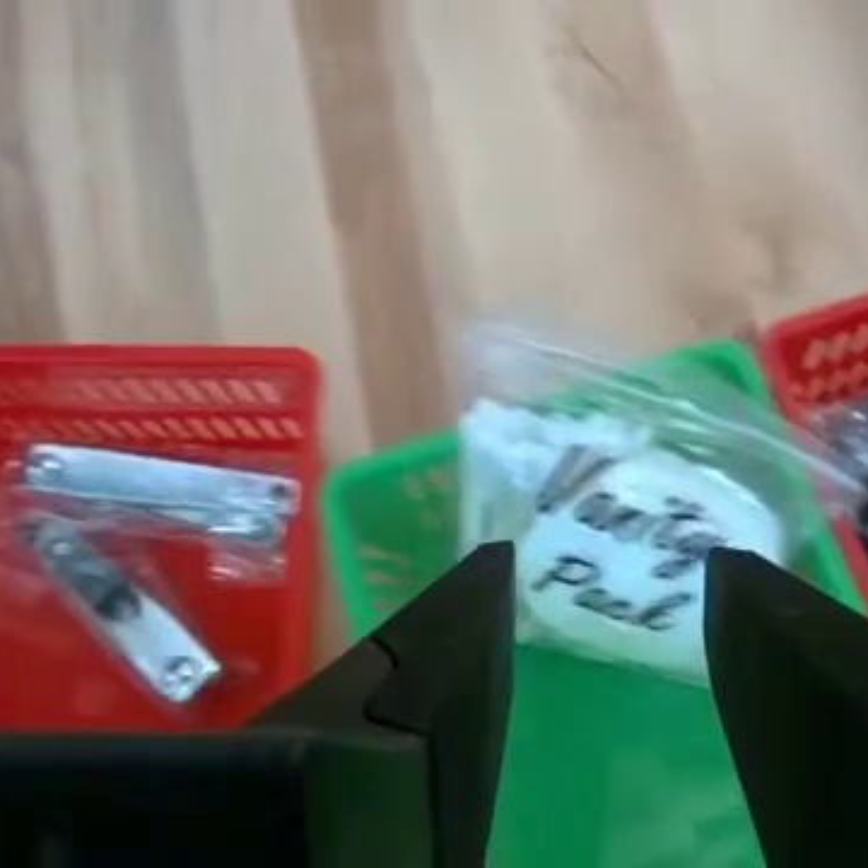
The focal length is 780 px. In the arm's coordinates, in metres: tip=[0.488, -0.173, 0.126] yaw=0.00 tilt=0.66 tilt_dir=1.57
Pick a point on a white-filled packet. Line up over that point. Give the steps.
White-filled packet: pixel (606, 536)
Where the gripper would land: (578, 619)
Offset right in the picture ≈ 0.005 m
Offset up in the picture ≈ 0.018 m
Picture right, in the arm's axes = (cos(yaw), sin(yaw)) = (cos(0.00), sin(0.00)) = (1.000, 0.000)
Picture up, in the arm's axes = (-sin(yaw), cos(yaw)) = (0.000, 1.000)
Move = offset right · picture right + offset up · picture up = 0.005 · (1.000, 0.000) + 0.018 · (0.000, 1.000) = (0.005, 0.018) m
Goal = tip + move = (0.488, -0.173) + (0.005, 0.018) = (0.493, -0.155) m
Distance to move = √(0.005² + 0.018²) = 0.019 m
Already lined up (within 0.02 m)? 0.019 < 0.02, so yes
